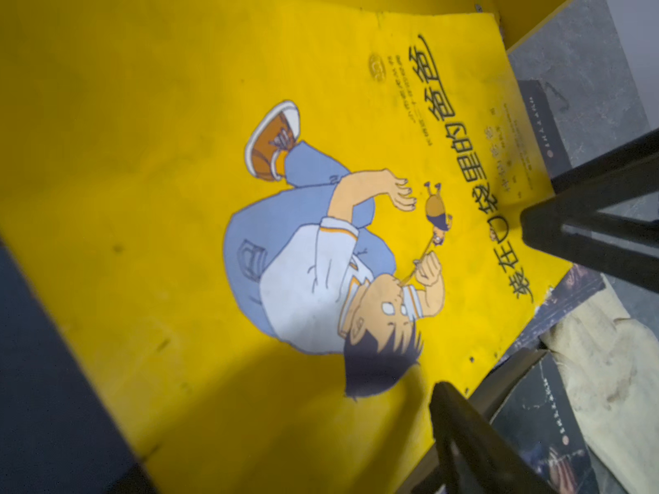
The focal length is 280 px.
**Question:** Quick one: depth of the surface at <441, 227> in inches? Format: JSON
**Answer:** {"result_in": 4.7}

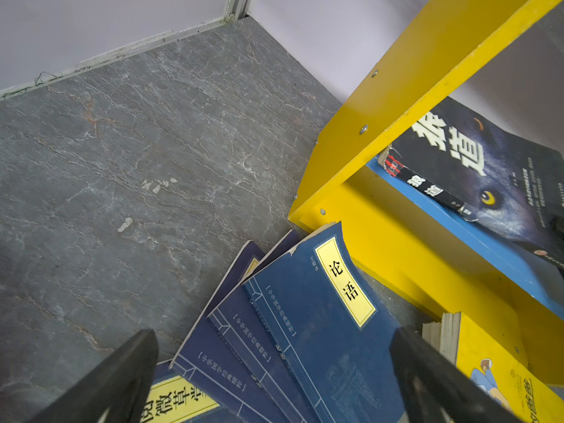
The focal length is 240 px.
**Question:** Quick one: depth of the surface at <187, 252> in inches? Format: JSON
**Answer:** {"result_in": 9.6}

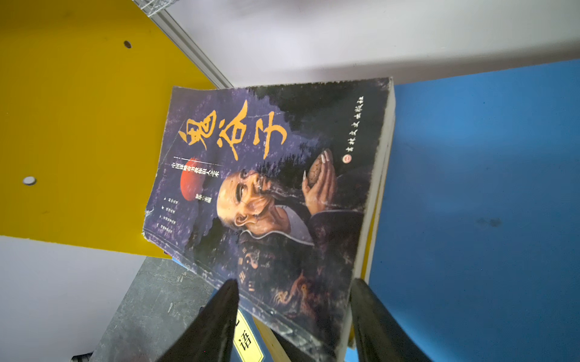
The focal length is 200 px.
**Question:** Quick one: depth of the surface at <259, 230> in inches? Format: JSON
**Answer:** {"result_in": 5.4}

